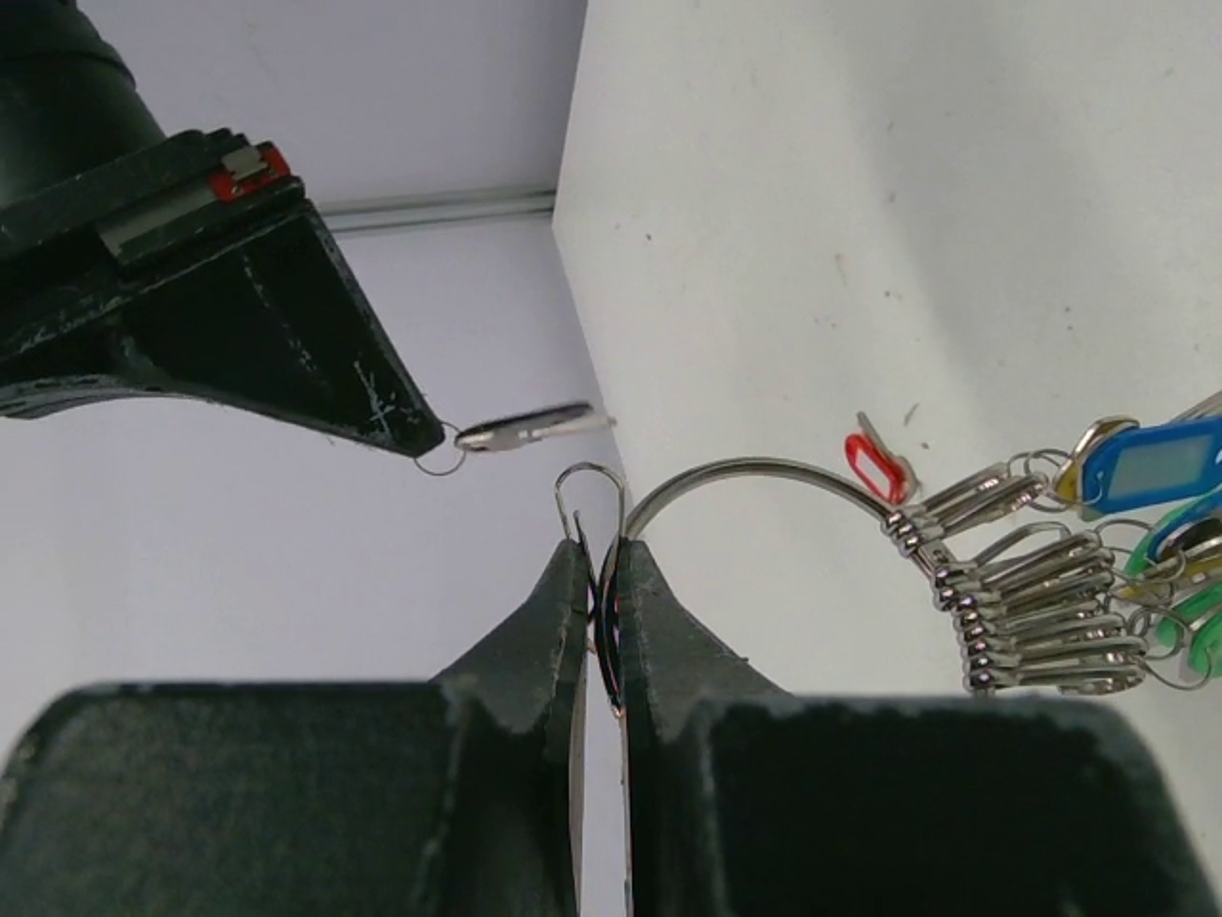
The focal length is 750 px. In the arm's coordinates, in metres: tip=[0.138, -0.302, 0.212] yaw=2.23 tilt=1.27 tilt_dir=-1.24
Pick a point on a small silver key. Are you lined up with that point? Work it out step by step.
Small silver key: at (524, 430)
Where the gripper would land if lowered straight down: right of the picture
Error right in the picture ~ -0.103 m
Error up in the picture ~ -0.027 m
Picture right, in the arm's axes = (cos(yaw), sin(yaw)) = (cos(2.23), sin(2.23)) = (-0.612, 0.790)
Picture up, in the arm's axes = (-sin(yaw), cos(yaw)) = (-0.790, -0.612)
Move = error right * picture right + error up * picture up = -0.103 * (-0.612, 0.790) + (-0.027) * (-0.790, -0.612) = (0.084, -0.065) m
Target = tip + move = (0.138, -0.302) + (0.084, -0.065) = (0.222, -0.367) m
Length of the move = sqrt(0.084**2 + (-0.065)**2) = 0.106 m
Lined up (within 0.02 m)? 0.106 >= 0.02, so no
